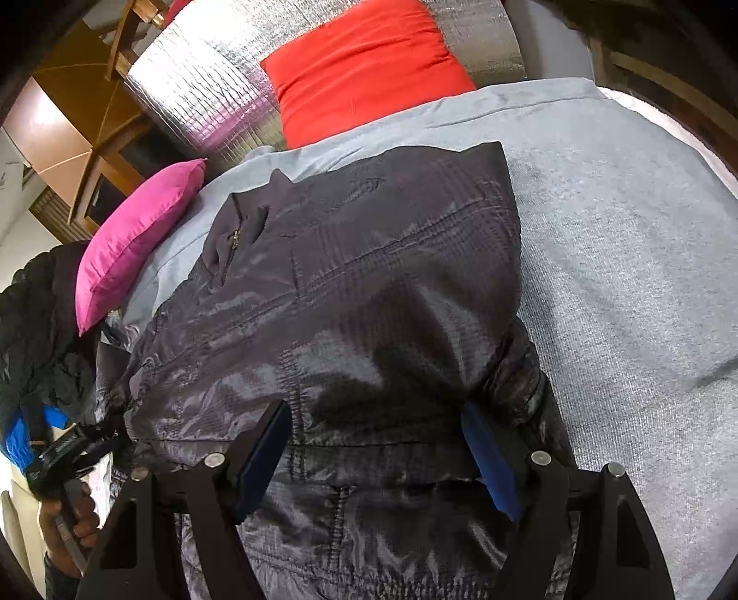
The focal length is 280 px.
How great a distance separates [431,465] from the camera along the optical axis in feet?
0.371

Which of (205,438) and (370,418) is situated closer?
(370,418)

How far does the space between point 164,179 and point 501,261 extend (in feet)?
2.068

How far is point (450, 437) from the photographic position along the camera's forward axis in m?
0.119

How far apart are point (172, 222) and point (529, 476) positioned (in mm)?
589

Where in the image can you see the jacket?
(369,277)

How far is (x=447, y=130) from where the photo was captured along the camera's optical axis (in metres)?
0.272

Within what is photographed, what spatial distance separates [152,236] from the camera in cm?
39.4

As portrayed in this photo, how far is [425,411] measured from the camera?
0.123 metres

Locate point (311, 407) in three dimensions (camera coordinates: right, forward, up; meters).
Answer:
(-0.030, 0.134, -0.041)

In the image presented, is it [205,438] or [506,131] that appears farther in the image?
[506,131]

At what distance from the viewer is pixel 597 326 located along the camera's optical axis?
0.373 feet

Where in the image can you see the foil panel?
[199,88]

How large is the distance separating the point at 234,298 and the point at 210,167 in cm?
86.0

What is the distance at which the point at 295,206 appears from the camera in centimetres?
26.7

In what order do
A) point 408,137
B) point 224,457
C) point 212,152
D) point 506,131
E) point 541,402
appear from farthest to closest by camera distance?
point 212,152 > point 408,137 > point 506,131 > point 541,402 > point 224,457

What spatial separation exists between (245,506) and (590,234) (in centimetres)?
22.1

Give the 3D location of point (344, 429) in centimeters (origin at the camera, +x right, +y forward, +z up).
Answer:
(-1.3, 13.0, -5.0)

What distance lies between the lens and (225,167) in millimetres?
757
